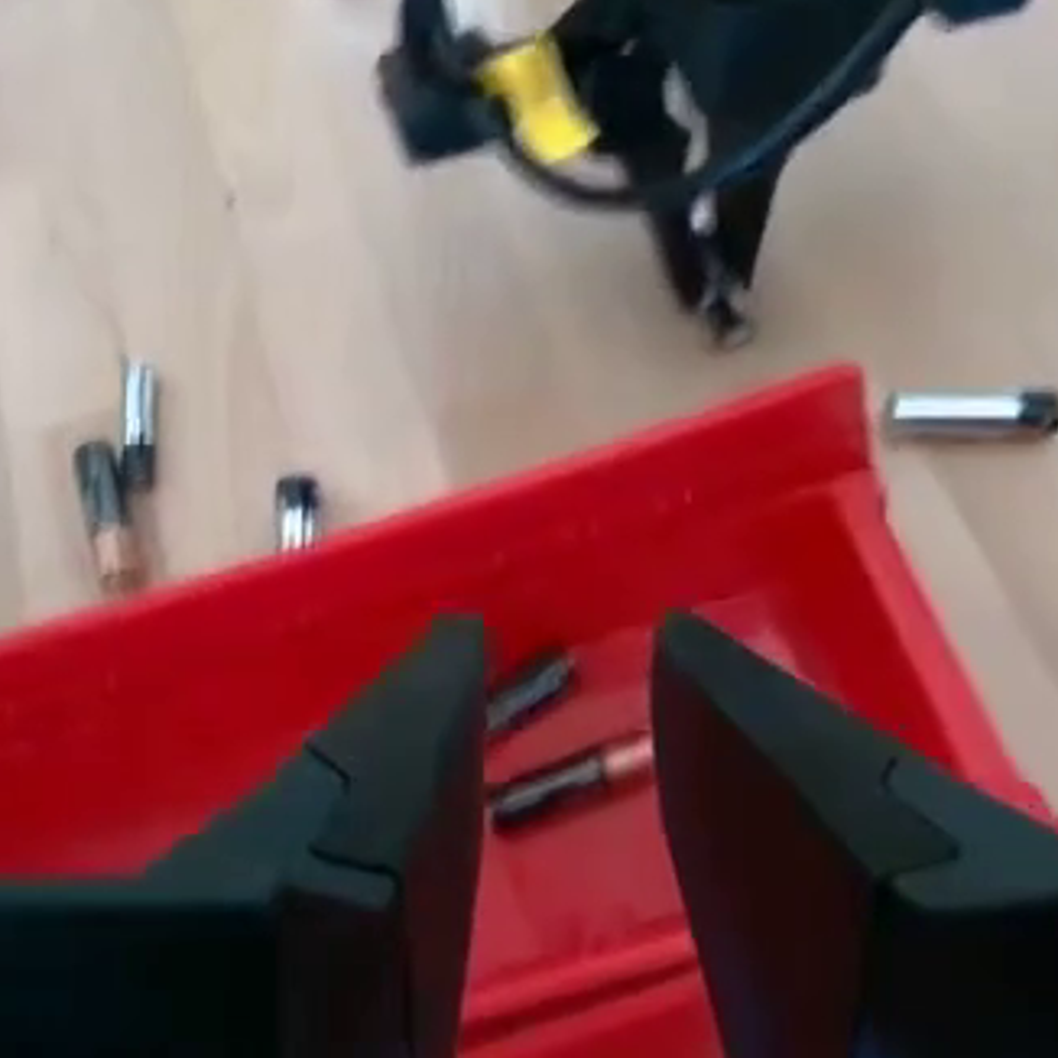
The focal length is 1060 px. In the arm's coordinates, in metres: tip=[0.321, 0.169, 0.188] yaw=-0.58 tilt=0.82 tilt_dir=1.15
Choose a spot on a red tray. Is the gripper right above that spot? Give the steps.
Red tray: pixel (748, 517)
Where the gripper would land: (641, 858)
Error right in the picture: about 0.033 m
Error up in the picture: about 0.076 m
Picture right, in the arm's axes = (cos(yaw), sin(yaw)) = (cos(-0.58), sin(-0.58)) = (0.836, -0.548)
Picture up, in the arm's axes = (-sin(yaw), cos(yaw)) = (0.548, 0.836)
Move = error right * picture right + error up * picture up = 0.033 * (0.836, -0.548) + 0.076 * (0.548, 0.836) = (0.069, 0.045) m
Target = tip + move = (0.321, 0.169) + (0.069, 0.045) = (0.390, 0.214) m
Distance to move = sqrt(0.069^2 + 0.045^2) = 0.082 m
Lined up (within 0.02 m)? 0.082 >= 0.02, so no
